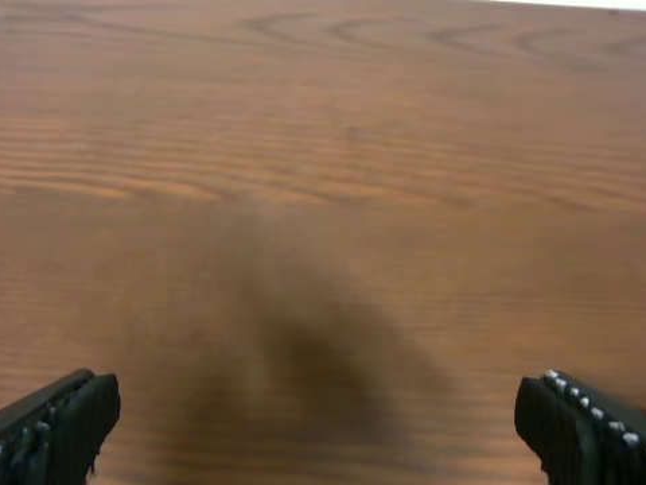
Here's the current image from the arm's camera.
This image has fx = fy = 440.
How much is the distance from the surface at column 547, row 368 to the surface at column 189, row 237? In centimeters, please. A rough figure will do. Leave out the unit. Answer: 23
How much is the distance from the surface at column 299, row 371 to the surface at column 544, row 453? In centimeters, please. A rough figure will do. Leave out the unit. Answer: 16
How much is the distance from the surface at column 18, row 410 to the surface at column 638, row 135? In centimeters, please. A rough figure will do. Leave out the unit. Answer: 48
Who's closer to the camera, the surface at column 18, row 410 or the surface at column 178, row 466? Answer: surface at column 18, row 410
